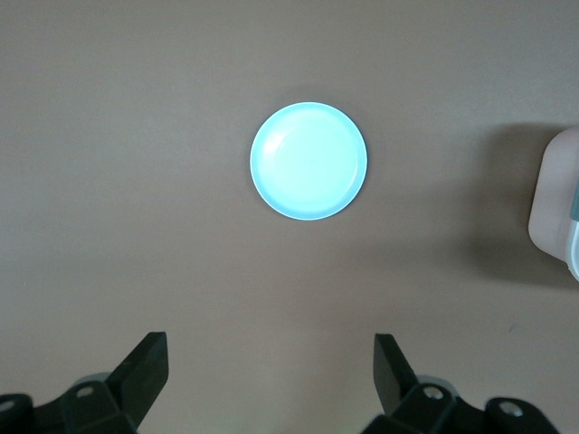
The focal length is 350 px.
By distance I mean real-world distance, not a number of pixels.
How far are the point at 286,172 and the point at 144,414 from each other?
0.473 m

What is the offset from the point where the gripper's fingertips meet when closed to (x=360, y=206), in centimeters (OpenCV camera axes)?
(12.3, -8.6, 41.7)

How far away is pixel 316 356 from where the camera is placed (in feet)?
2.079

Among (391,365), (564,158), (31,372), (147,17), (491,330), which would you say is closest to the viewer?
(391,365)

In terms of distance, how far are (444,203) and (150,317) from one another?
1.825 feet

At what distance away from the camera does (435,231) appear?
0.578 metres

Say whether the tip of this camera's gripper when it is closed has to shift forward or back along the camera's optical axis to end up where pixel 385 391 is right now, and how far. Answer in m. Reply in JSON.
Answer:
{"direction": "back", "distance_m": 0.030}

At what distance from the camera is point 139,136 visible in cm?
59.0

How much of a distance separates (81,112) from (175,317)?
0.393m

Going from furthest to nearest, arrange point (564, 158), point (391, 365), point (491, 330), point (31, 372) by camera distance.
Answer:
point (31, 372) → point (491, 330) → point (564, 158) → point (391, 365)

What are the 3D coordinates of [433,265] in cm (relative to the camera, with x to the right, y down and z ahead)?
(23.8, 7.5, 58.8)

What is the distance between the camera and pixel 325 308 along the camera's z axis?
2.023 ft

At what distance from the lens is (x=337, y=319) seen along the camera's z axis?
24.35 inches

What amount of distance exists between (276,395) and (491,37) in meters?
0.700

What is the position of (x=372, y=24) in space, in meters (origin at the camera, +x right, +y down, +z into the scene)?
(0.122, -0.300, 0.532)

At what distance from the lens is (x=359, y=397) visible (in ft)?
2.102

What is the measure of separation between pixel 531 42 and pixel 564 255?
0.318 meters

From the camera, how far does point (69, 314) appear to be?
0.658 meters

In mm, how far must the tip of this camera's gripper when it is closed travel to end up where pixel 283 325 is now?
481

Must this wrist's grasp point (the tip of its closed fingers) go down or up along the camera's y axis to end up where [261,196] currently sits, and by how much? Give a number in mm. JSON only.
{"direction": "up", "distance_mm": 102}

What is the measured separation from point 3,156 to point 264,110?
473 millimetres

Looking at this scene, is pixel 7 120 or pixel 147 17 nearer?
pixel 147 17

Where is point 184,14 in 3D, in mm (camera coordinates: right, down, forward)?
(-171, -328, 550)

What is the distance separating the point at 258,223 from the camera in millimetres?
600

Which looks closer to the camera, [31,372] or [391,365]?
[391,365]

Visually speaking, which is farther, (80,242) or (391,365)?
(80,242)

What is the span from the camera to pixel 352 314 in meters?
0.614
